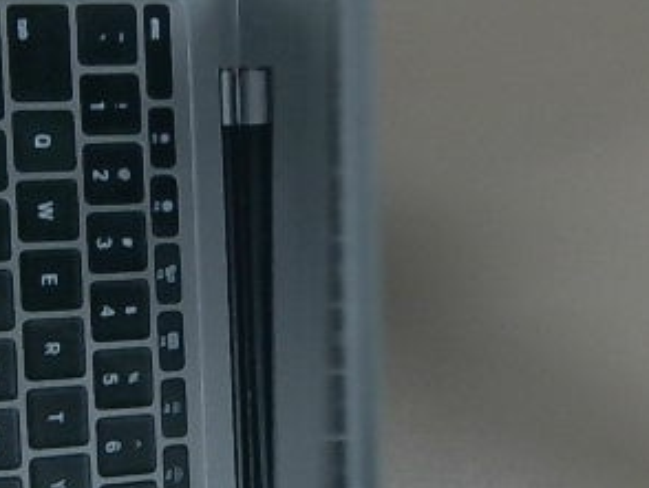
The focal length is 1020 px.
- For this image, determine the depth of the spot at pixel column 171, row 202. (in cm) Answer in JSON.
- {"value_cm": 28.8}
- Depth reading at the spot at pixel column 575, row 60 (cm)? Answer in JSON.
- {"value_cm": 33.0}
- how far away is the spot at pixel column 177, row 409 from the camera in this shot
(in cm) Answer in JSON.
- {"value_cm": 29.0}
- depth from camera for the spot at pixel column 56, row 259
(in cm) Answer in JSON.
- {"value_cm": 27.9}
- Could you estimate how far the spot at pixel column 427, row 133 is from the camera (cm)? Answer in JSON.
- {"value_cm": 31.7}
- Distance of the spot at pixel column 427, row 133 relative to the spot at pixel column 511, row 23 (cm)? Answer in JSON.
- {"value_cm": 4.4}
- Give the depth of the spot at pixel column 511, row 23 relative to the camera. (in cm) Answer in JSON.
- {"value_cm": 32.4}
